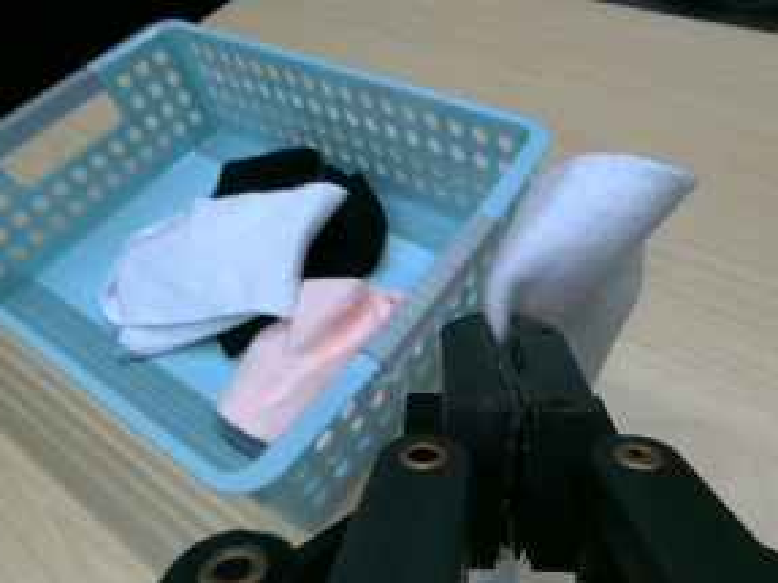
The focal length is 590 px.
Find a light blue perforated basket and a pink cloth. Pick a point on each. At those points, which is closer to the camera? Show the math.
Light blue perforated basket: pixel (215, 98), depth ≈ 41.7 cm
Pink cloth: pixel (299, 351), depth ≈ 29.3 cm
Comparison: 29.3 < 41.7
Closer to the camera: pink cloth
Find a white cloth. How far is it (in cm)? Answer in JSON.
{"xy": [207, 269], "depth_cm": 31.8}
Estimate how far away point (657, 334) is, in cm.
30.0
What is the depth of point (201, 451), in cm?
29.1
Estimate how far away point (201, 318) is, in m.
0.313
